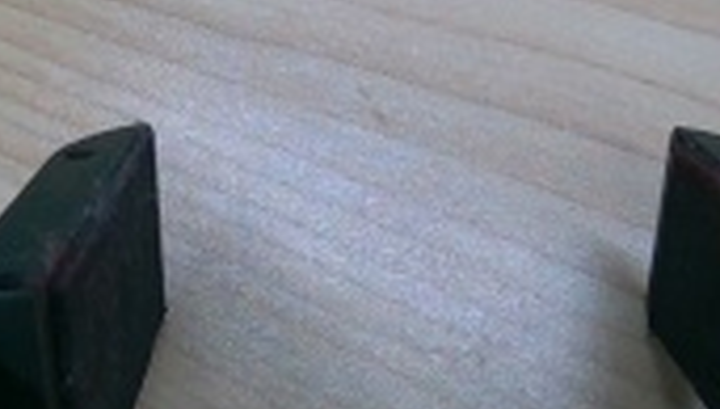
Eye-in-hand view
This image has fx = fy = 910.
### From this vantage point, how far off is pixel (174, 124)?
11.8 cm

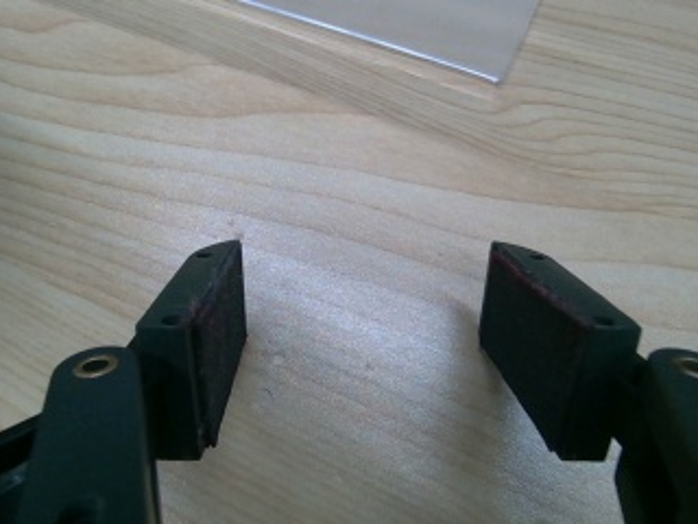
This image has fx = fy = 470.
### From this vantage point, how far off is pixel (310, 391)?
10.1 cm

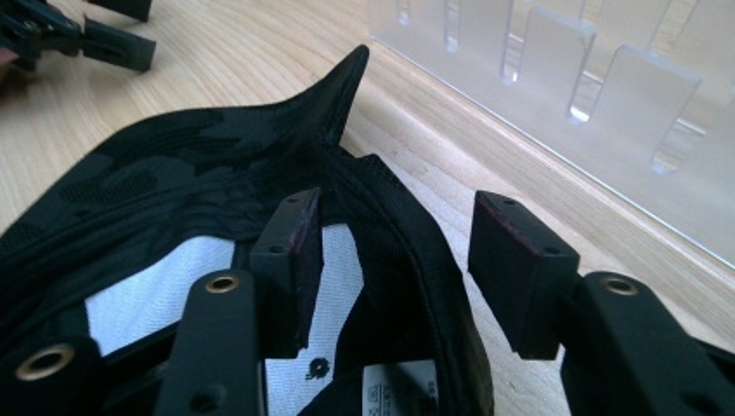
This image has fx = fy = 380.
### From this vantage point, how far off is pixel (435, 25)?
20.4 cm

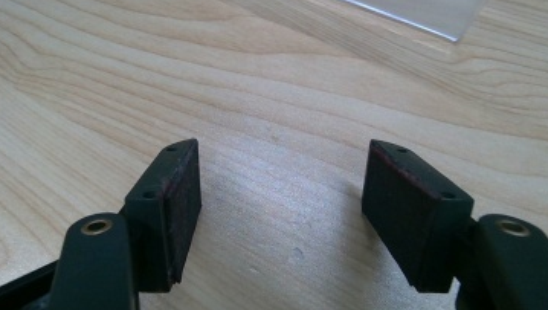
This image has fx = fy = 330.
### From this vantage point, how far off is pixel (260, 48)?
14.2 cm

